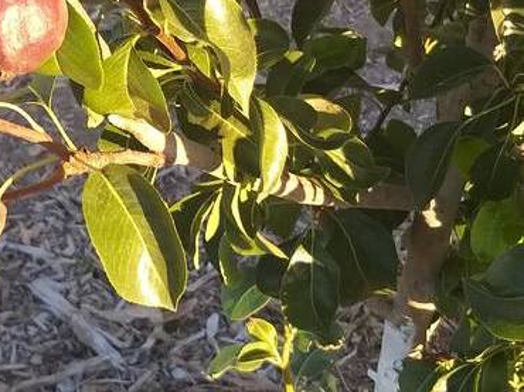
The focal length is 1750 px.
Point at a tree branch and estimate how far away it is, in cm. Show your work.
Location: (289, 186)
Endpoints: (111, 123), (411, 208)
Apparent size = sqrt((411 - 111)**2 + (208 - 123)**2) = 312 px
Physical size ~ 19.1 cm
Distance = focal length * physical size / apparent size = 1750 * 19.1 / 312 = 107.1 cm
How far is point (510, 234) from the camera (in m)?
1.121
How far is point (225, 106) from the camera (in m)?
1.031
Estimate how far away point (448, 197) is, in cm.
122.7
